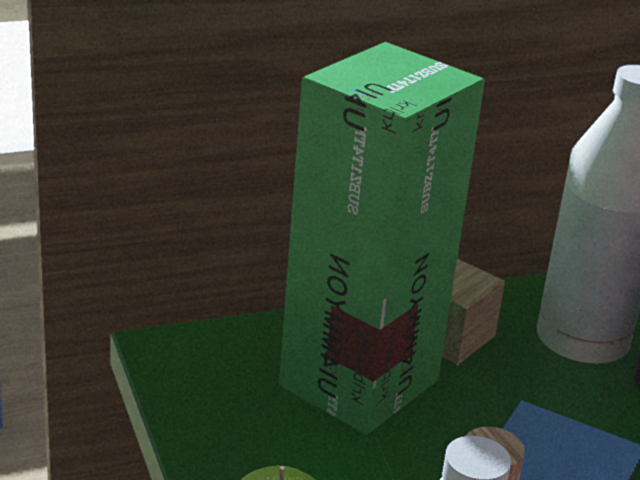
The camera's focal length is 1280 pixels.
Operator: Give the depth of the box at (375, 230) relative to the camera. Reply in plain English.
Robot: 728 mm, roughly.
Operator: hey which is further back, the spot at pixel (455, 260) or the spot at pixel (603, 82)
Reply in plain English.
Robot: That's the spot at pixel (603, 82).
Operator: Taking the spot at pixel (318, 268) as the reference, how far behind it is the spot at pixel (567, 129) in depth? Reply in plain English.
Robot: Something like 460 mm.
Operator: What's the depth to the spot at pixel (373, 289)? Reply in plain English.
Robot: I'd estimate 747 mm.
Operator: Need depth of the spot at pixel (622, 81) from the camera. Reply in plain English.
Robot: I'd say 802 mm.
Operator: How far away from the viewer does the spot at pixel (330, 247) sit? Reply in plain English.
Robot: Estimated at 757 mm.
